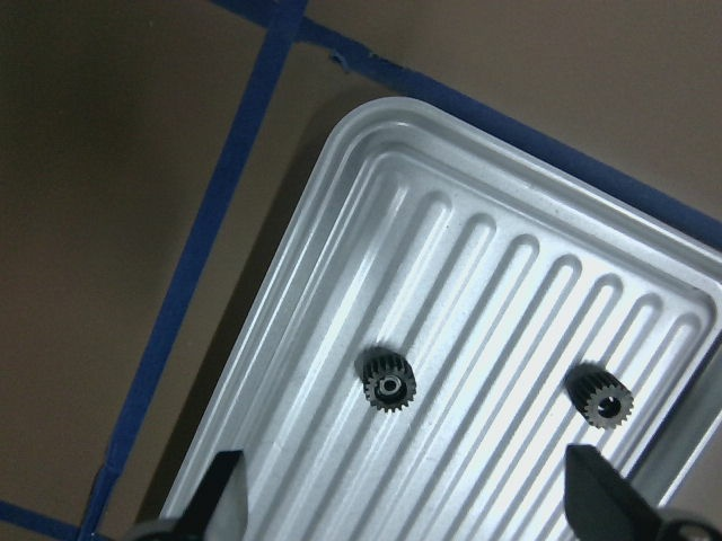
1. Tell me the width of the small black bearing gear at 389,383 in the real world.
Roughly 20 mm
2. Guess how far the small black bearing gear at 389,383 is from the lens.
Roughly 219 mm
